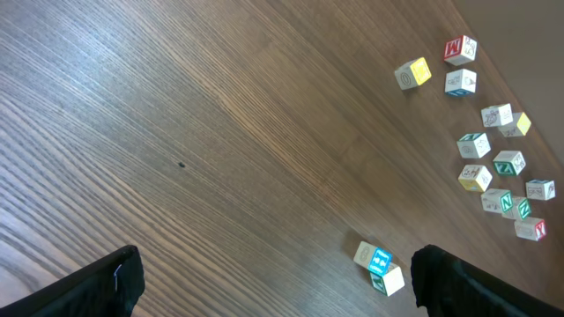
Query: With 10 centimetres more along my pointing direction, would I still be short of the blue-faced cube located at (461, 78)? Reply YES or NO.
Result: YES
Query: Report the distance the pale cube located at (472, 143) lies ahead of the fingertips along the gripper's heading. Use cm.
Result: approximately 32.5 centimetres
Query: Can you see if the blue-faced cube located at (461, 78) is left of the fingertips? Reply YES or NO.
Result: NO
Query: The gripper needs to line up with the pale cube located at (472, 143); what side-to-side move does that take? Use cm.
Result: 28.8 centimetres to the right
